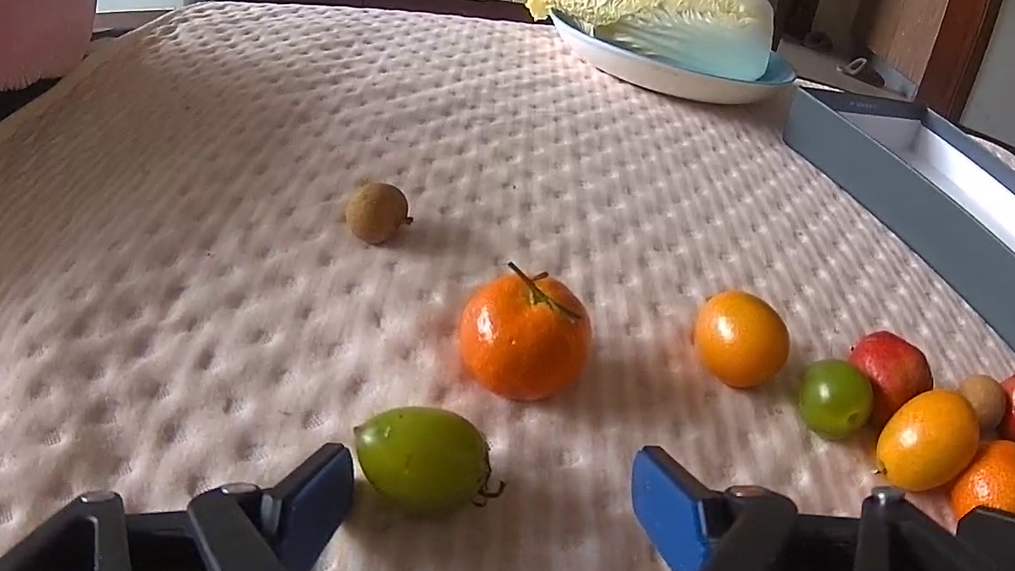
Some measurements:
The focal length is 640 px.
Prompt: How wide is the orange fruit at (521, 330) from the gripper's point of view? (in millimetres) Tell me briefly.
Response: 40mm, roughly.

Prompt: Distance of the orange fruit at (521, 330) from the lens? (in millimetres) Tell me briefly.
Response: That's 183mm.

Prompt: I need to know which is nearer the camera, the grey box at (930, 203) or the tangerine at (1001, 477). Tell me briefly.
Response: The nearer one is the tangerine.

